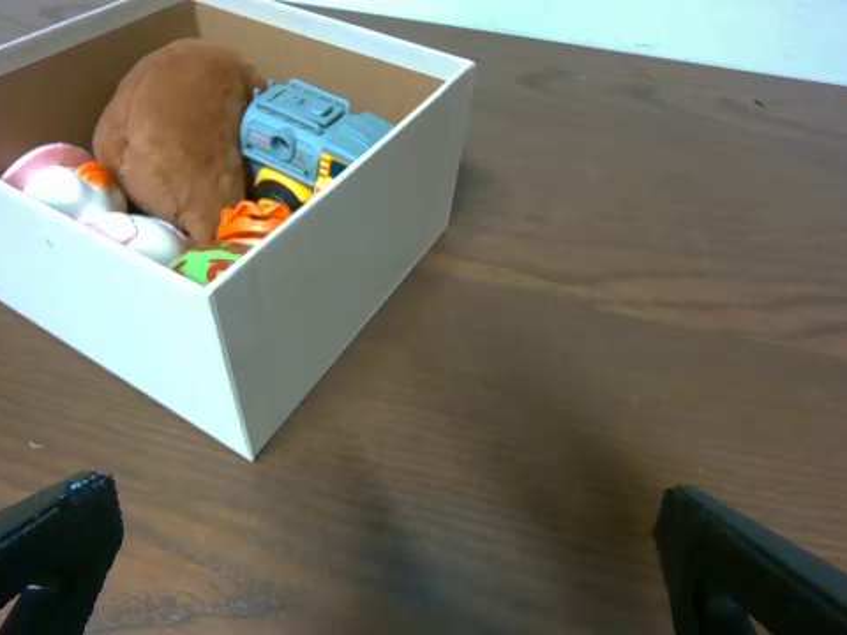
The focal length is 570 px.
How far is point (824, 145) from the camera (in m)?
0.438
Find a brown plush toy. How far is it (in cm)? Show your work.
Location: (166, 133)
Endpoints: (119, 87), (244, 164)
Size in pixels = sqrt((244 - 119)^2 + (164 - 87)^2) = 147 px
Physical size: about 6.9 cm
Distance from the camera = focal length * physical size / size in pixels = 570 * 6.9 / 147 = 26.8 cm
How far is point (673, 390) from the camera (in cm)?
27.6
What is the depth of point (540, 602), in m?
0.209
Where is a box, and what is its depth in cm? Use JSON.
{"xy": [230, 344], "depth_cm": 18.5}
